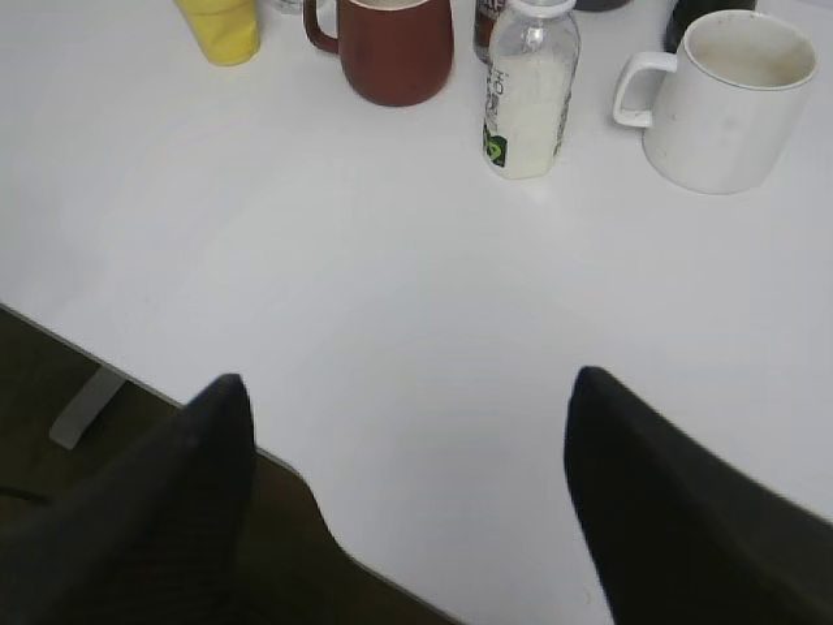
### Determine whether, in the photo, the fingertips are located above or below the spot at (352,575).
above

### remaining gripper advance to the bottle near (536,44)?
12.0 inches

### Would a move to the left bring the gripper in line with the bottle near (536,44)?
no

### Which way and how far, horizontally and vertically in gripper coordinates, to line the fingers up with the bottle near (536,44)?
right: 3.1 inches, then up: 1.9 inches

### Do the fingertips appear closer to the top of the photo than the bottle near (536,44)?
no

